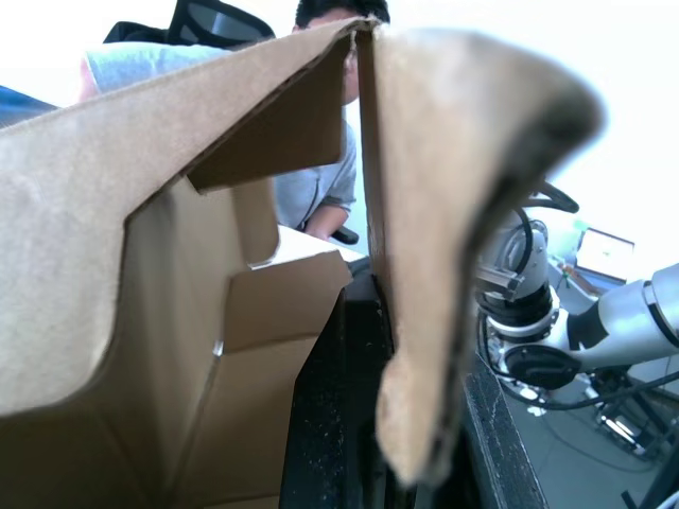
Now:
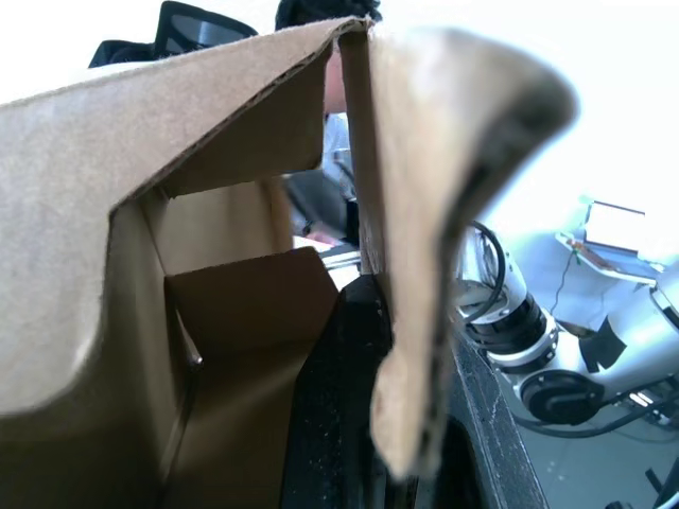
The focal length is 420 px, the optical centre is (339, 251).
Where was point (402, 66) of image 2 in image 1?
moved
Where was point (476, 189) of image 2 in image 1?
on the gripper
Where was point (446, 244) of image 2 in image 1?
on the gripper
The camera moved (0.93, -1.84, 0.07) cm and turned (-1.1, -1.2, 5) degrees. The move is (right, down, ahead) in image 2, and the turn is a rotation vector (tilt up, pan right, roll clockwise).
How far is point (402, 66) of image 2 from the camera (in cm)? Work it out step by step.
Same point in image 1: it moved, so can't triangulate
Depth by eye ≈ 6.6 cm
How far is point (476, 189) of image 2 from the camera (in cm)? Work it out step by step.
Same point in image 1: it moves with the camera, so can't triangulate
Depth by eye ≈ 5.2 cm
